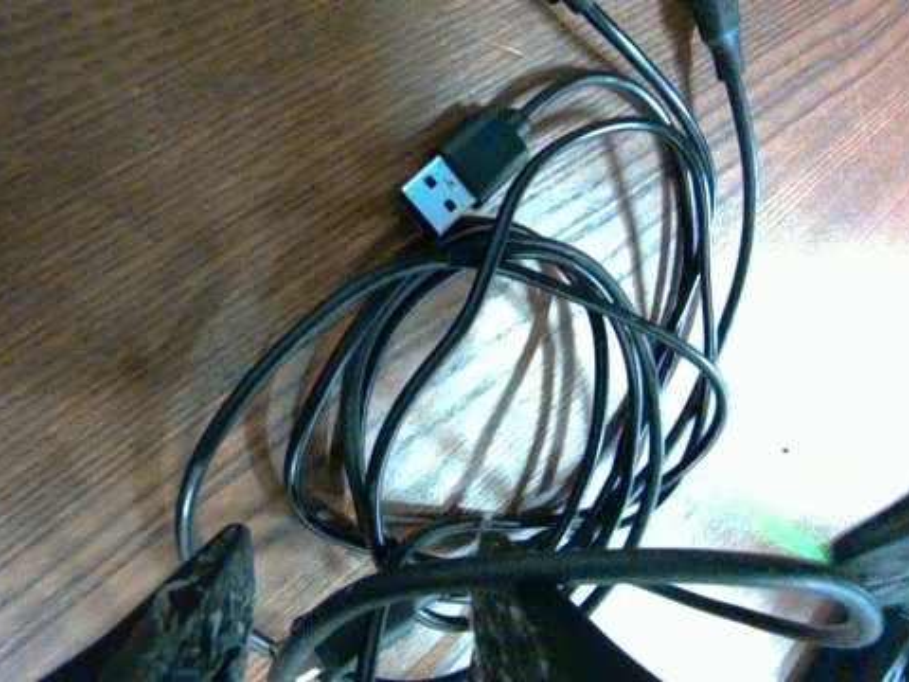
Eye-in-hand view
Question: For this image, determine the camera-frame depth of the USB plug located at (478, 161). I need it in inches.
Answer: Approximately 5.1 in.

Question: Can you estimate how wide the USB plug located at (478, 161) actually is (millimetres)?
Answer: Best guess: 15 mm.

